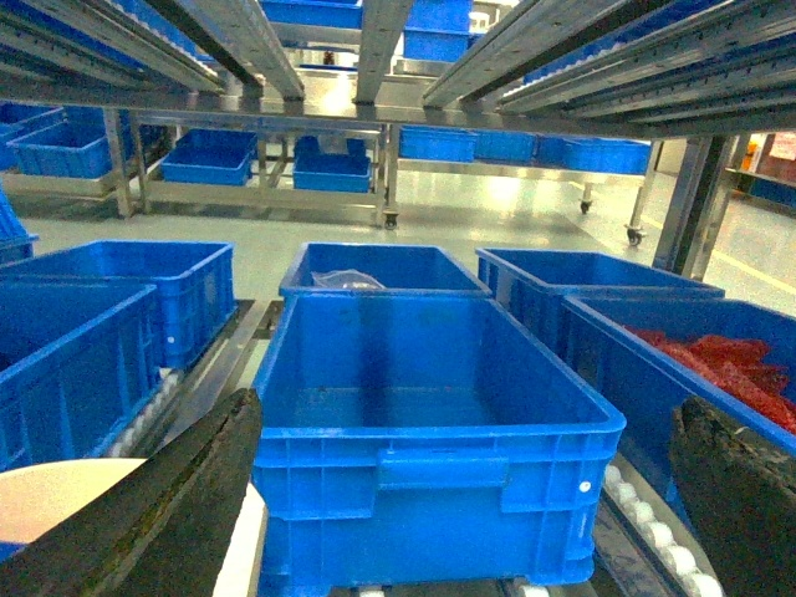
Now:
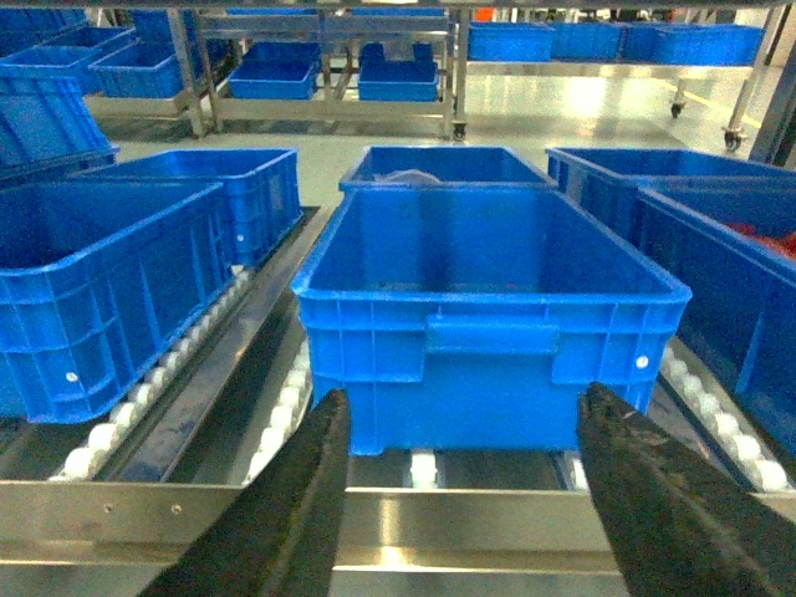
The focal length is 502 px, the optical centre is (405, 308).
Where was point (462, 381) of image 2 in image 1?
[412, 514]
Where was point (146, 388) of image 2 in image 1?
hidden
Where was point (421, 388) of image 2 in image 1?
[370, 523]
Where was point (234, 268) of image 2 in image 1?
[162, 371]
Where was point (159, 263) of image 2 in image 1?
[82, 378]
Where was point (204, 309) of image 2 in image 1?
[128, 421]
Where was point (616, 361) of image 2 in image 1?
[561, 487]
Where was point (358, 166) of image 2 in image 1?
[298, 266]
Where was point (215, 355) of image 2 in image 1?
hidden
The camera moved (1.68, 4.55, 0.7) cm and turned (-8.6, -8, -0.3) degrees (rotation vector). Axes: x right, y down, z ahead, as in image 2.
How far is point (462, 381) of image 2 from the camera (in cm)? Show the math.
In image 1: (412, 514)
Lens distortion: small
Without the rotation = (412, 514) rotated by (8.6, 8, 0.3) degrees = (480, 432)
Parallax in y = 432 − 381 = 51 px
Pixels from centre = 432 − 308 = 124 px
Depth = (focal length × move down − pixels from centre × move ahead) / parallax = (502 × 4.55 − 124 × 0.7) / 51 = (2284.1 − 86.8) / 51 = 2197.3 / 51 = 43.1 cm
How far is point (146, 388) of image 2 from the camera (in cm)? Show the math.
In image 1: hidden, so can't triangulate
Depth by eye ≈ 55.1 cm
